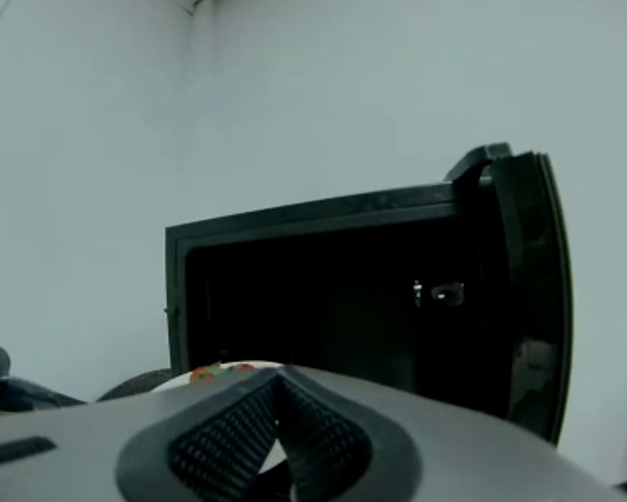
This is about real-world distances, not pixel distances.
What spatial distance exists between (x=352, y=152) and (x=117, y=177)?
0.897m

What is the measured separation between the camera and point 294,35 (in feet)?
3.115

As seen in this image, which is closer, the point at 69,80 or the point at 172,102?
the point at 69,80

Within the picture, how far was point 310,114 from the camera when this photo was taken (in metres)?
0.905

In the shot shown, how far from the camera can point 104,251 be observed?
719mm

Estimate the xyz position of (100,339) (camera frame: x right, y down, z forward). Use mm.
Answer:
(-719, 318, 667)

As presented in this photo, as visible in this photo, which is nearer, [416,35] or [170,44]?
[416,35]

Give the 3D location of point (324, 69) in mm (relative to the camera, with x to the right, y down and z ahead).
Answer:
(62, -740, 895)

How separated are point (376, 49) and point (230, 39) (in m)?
0.821

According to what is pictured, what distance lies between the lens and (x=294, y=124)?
92.5 centimetres

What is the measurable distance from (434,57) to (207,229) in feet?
3.329

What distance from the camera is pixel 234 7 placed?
1.099 meters

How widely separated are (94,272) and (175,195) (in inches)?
20.18

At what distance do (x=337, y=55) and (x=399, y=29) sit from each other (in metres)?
0.278

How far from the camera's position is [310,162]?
35.29 inches

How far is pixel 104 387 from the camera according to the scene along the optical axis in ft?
2.106

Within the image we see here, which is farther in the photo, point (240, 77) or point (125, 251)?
point (240, 77)

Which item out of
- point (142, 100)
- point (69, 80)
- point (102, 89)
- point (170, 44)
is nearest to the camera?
point (69, 80)

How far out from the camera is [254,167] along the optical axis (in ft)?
3.174

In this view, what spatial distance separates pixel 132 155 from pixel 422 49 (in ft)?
4.032

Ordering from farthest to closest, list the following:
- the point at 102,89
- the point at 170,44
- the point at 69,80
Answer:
the point at 170,44
the point at 102,89
the point at 69,80

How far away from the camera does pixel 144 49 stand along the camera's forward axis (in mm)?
858

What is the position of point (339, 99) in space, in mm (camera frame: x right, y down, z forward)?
(110, -573, 870)
